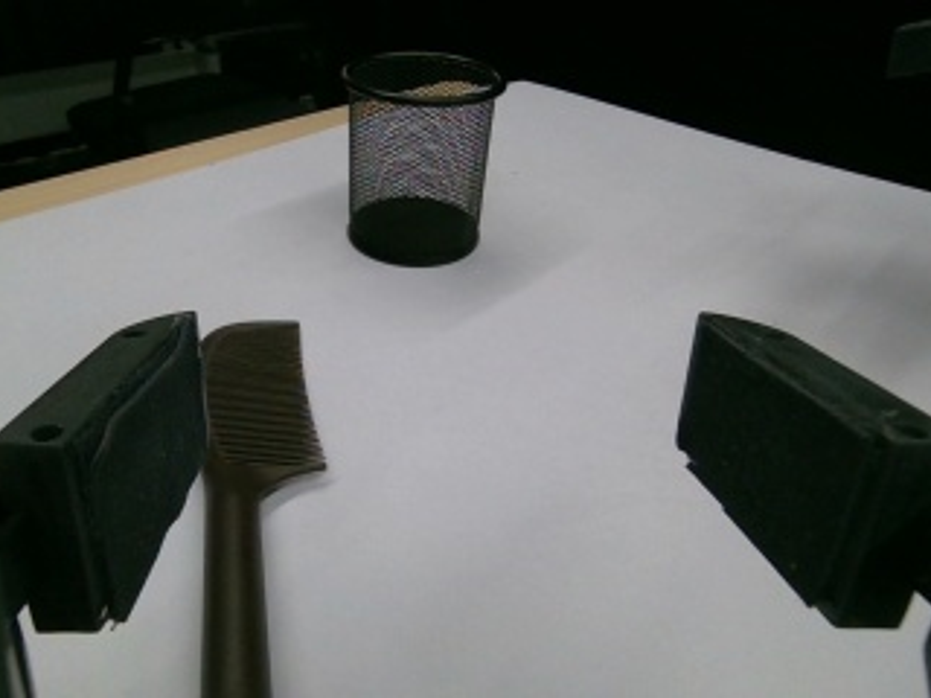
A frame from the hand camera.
Which way, left or right, should the comb be dragged across the image to reach the cup?
right
Picture-wise, does getting the cup to the comb require moving it down or up?
down
Is the cup slimmer than 1 inch? (Y/N)
N
